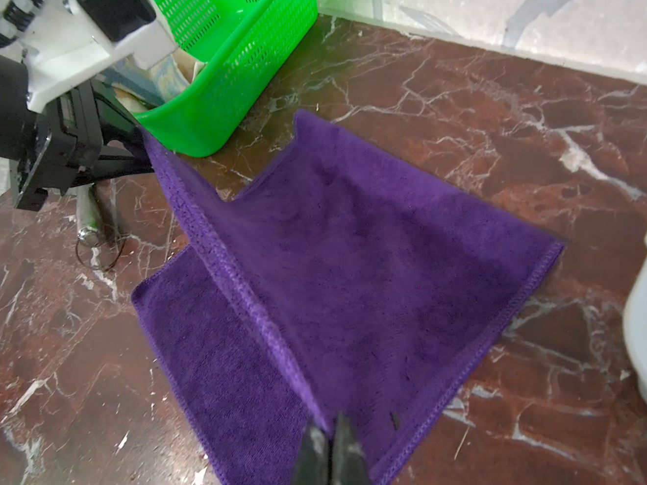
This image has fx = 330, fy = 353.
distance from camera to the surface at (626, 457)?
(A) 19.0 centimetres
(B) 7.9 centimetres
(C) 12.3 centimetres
A
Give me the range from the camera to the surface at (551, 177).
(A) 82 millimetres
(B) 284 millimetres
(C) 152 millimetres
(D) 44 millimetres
B
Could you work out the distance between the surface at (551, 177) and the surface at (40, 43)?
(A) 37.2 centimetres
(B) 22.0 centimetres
A
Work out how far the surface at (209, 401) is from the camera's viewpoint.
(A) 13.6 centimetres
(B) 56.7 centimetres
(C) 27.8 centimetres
C
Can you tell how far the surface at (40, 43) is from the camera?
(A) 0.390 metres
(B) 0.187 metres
B
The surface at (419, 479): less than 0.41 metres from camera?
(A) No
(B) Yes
B
